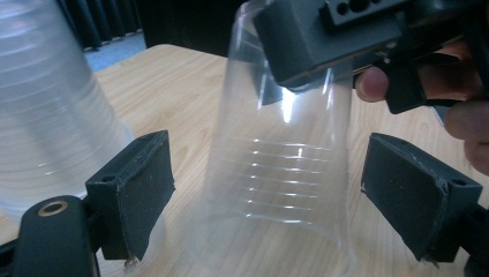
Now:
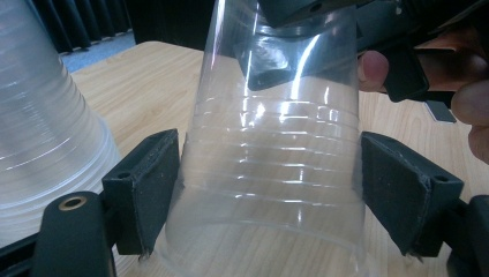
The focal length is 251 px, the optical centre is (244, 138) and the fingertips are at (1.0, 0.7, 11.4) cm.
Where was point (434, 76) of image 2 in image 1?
[434, 88]
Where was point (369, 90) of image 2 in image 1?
[372, 101]
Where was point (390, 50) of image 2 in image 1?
[391, 66]
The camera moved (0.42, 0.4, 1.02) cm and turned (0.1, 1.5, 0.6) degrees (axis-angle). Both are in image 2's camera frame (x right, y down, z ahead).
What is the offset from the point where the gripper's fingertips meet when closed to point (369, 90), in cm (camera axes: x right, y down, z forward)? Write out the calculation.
Same point in image 1: (372, 101)
Lens distortion: small, but the parallax is too slight for a reliable depth
Depth ~ 12.6 cm
Right of the camera = (x - centre x) * depth / focal length = (369 - 244) * 12.6 / 251 = 6.3 cm
Down from the camera = (y - centre y) * depth / focal length = (90 - 138) * 12.6 / 251 = -2.4 cm
From the fingertips = (right, down, depth) - fingertips = (6.3, -2.4, 12.6) - (1.0, 0.7, 11.4) = (5.3, -3.1, 1.2) cm
Would closing now pinch that exact spot? no
